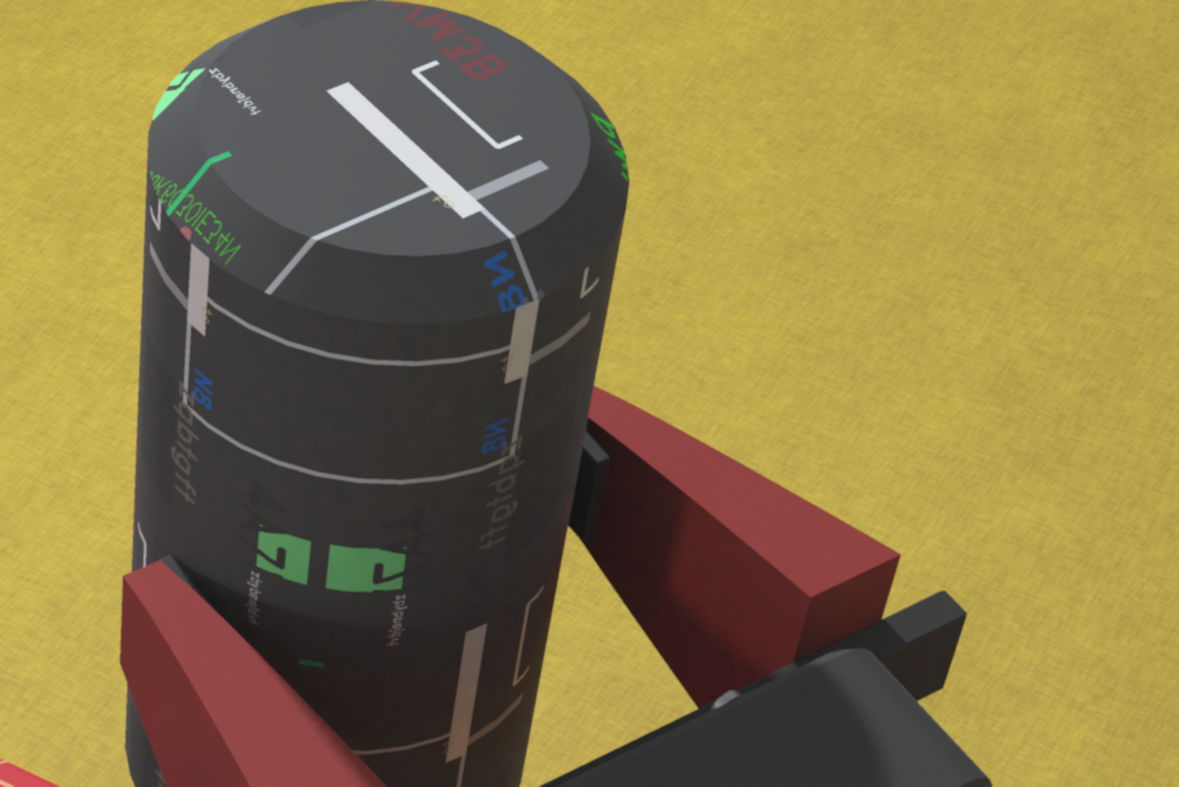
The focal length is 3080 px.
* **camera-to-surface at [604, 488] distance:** 45.9 cm
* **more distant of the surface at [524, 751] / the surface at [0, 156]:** the surface at [0, 156]
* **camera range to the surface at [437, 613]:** 42.5 cm
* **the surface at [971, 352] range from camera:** 204.6 cm
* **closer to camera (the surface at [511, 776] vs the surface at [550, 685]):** the surface at [511, 776]
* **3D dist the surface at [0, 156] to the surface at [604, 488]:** 183.7 cm
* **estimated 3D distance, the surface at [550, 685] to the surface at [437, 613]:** 145.4 cm
